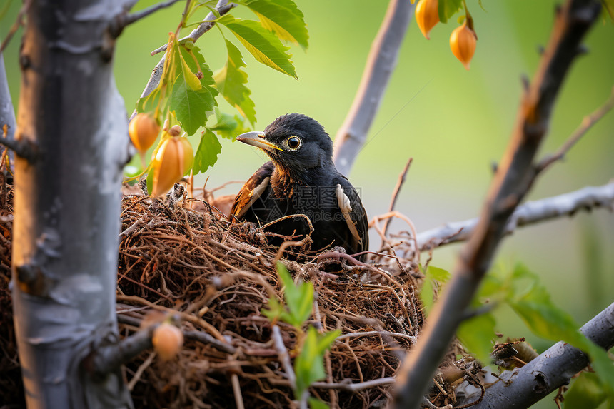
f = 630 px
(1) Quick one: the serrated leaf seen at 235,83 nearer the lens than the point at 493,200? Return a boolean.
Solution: False
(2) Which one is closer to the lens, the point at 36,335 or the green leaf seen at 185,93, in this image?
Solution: The point at 36,335.
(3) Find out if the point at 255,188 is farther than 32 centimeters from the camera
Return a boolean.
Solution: True
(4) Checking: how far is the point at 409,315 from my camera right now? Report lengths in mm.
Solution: ~424 millimeters.
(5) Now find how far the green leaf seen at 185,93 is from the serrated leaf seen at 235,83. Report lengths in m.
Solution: ~0.062 meters.
